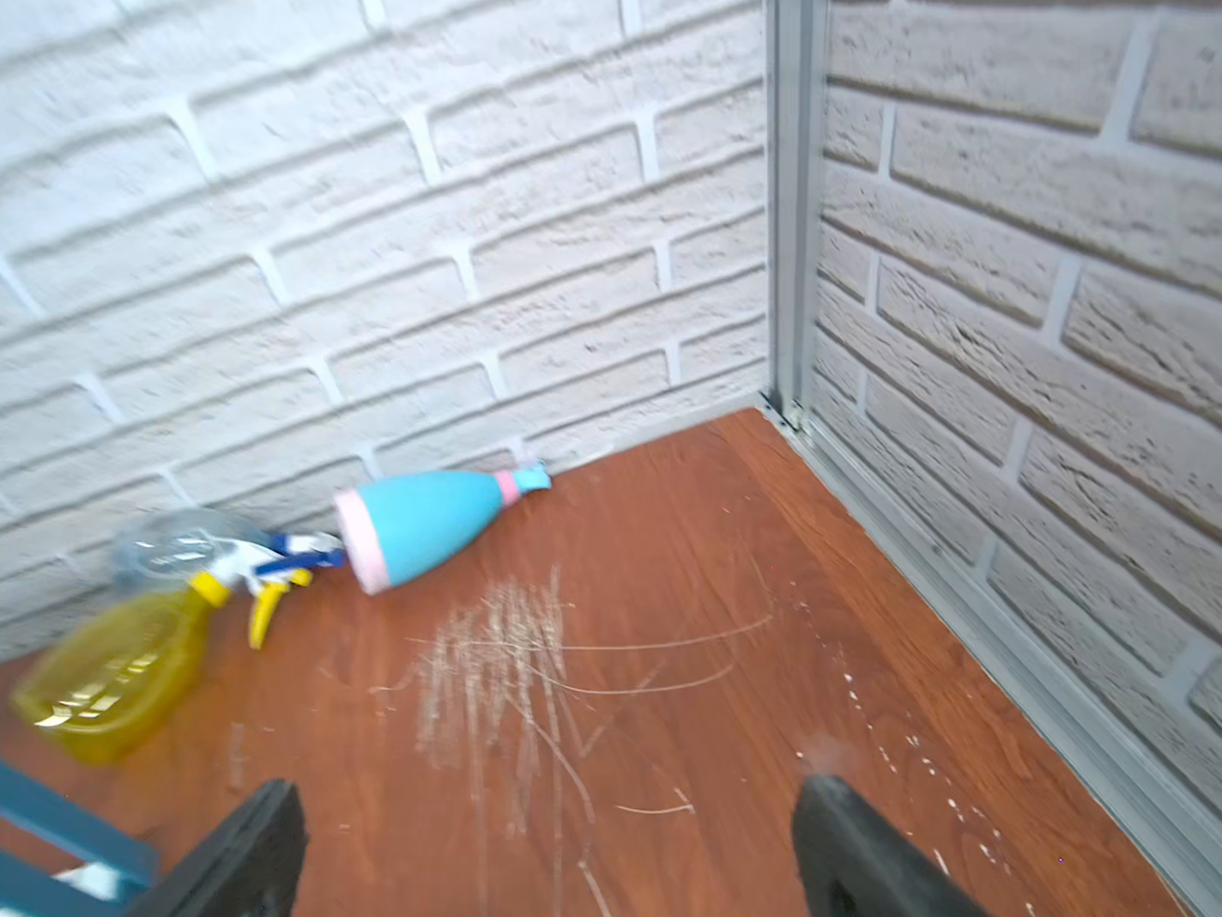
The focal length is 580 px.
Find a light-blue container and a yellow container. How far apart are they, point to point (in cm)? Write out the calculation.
Light-blue container: pixel (414, 519), depth ≈ 47.1 cm
Yellow container: pixel (111, 683), depth ≈ 43.4 cm
Gap in the image plane ≈ 24.5 cm
Depth gap = 47.1 − 43.4 = 3.7 cm
Distance = √(gap in the image plane² + depth gap²) = √(24.5² + 3.7²) = 24.8 cm
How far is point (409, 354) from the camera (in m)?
0.52
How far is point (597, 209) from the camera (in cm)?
48.4
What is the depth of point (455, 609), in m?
0.49
